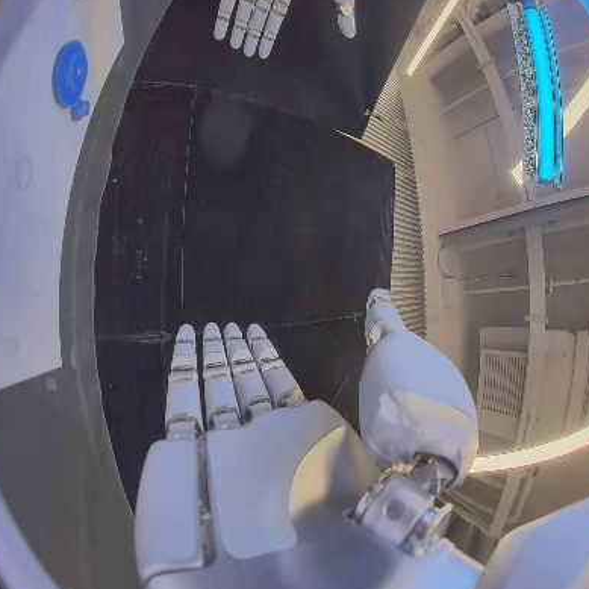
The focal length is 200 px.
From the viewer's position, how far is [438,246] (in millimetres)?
1445

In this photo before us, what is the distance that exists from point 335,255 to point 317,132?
498mm

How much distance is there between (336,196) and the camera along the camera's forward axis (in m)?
0.944

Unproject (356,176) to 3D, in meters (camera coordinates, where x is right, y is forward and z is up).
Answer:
(0.329, 0.989, 0.508)

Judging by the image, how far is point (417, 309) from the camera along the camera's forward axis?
1.314m

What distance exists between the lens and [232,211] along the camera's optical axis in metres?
0.740

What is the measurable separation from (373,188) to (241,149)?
2.408 ft

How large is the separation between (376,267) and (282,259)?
1.804ft

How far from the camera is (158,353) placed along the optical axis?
2.109 feet

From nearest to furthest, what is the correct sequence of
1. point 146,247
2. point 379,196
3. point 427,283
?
1. point 146,247
2. point 379,196
3. point 427,283

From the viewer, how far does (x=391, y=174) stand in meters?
1.073

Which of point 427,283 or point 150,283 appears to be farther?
point 427,283

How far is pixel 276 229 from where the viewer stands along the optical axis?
2.699 feet

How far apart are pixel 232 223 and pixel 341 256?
51.9cm

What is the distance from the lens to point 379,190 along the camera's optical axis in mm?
1061

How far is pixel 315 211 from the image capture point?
2.942 feet

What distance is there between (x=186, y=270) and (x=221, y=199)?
9.66 inches

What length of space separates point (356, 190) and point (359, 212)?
0.101 m

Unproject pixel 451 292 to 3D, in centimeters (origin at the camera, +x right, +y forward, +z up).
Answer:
(136.9, 145.3, -0.2)

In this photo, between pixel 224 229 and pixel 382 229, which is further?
pixel 382 229

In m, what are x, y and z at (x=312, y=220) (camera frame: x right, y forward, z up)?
(0.081, 0.893, 0.267)

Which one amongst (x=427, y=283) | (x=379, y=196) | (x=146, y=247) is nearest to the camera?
(x=146, y=247)

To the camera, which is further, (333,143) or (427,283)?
(427,283)
